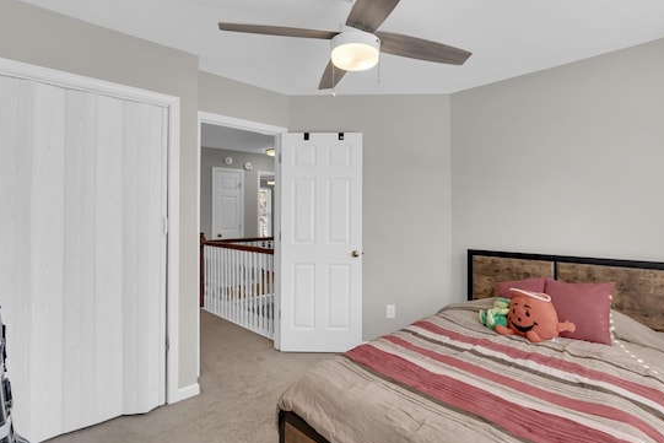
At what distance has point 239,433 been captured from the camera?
2.30m

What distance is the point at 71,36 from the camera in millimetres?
2248

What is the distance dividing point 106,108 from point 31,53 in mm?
437

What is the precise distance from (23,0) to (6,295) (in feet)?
5.37

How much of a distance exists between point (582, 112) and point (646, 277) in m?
1.26

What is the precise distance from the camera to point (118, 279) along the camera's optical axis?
248cm

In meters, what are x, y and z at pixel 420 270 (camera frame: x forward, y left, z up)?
(3.57, -0.86, -0.47)

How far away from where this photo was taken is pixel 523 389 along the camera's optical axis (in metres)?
1.56

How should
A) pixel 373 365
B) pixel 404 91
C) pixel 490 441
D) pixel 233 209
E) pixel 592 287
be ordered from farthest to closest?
1. pixel 233 209
2. pixel 404 91
3. pixel 592 287
4. pixel 373 365
5. pixel 490 441

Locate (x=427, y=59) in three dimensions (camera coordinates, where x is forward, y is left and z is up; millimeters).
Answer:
(2011, -534, 904)

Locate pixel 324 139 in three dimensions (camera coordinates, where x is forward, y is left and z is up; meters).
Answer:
(3.59, 0.07, 0.81)

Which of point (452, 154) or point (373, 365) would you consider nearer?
point (373, 365)

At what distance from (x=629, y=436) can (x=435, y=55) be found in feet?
6.00

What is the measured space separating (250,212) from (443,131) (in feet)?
15.5

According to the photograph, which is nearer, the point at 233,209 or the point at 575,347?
the point at 575,347

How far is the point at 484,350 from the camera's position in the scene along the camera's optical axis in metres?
2.01

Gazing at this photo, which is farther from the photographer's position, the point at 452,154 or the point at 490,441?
the point at 452,154

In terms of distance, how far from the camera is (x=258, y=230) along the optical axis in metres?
7.42

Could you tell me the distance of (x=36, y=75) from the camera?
83.8 inches

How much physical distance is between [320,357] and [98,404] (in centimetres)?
174

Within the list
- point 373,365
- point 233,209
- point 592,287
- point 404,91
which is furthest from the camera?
point 233,209

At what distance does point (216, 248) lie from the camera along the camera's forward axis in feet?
16.7

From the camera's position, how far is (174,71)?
267 cm
